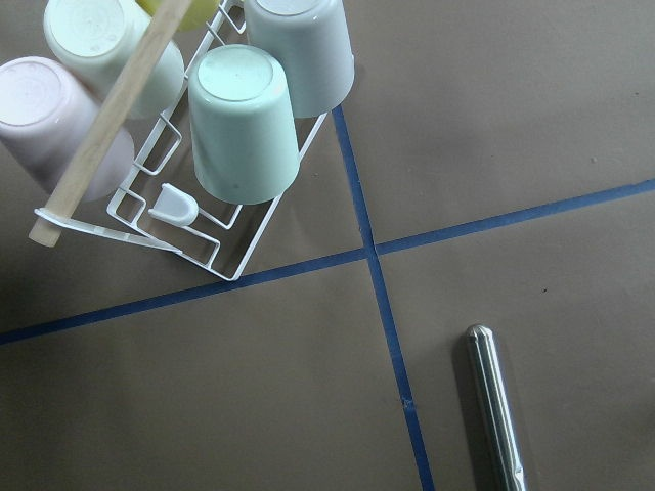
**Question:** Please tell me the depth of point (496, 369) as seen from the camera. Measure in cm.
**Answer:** roughly 38 cm

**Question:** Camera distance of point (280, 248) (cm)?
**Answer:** roughly 42 cm

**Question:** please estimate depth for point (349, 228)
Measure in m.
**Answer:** roughly 0.42 m

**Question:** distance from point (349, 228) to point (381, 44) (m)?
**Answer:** roughly 0.17 m

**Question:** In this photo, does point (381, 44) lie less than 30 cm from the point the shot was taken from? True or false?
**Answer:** false

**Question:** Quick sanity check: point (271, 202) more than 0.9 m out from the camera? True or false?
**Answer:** false

